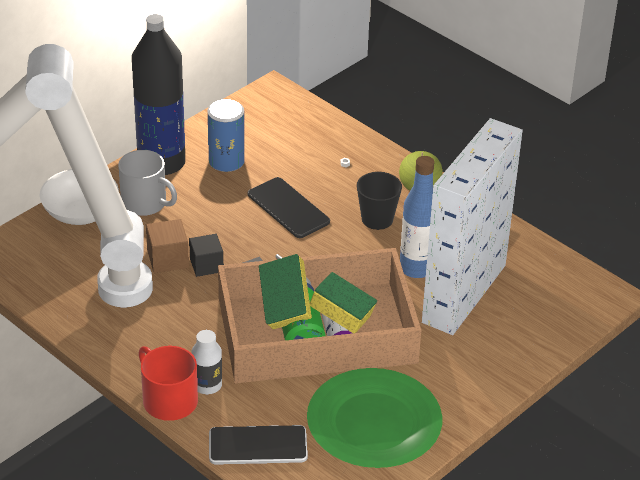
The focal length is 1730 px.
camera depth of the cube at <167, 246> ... 2.91 m
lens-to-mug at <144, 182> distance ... 3.01 m
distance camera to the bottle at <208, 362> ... 2.69 m
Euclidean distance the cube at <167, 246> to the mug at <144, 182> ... 0.16 m
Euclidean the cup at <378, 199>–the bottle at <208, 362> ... 0.48 m
